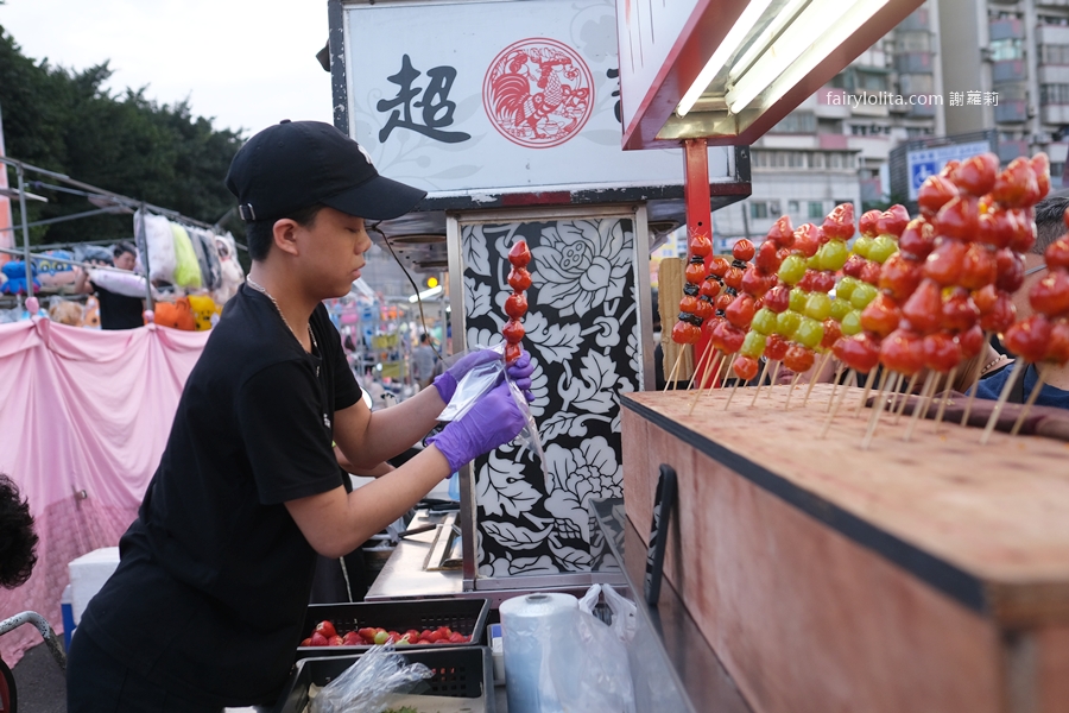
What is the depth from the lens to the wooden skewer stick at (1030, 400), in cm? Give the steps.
Opposite edges: (1045, 373), (1012, 436)
True size parallel to the image plane ≈ 11.7 cm
Size in pixels = √((1045 - 1012)² + (436 - 373)²) = 71 px
Focal length ≈ 770 px
Distance from the camera = focal length × true size / size in pixels = 770 × 11.7 / 71 = 126.9 cm
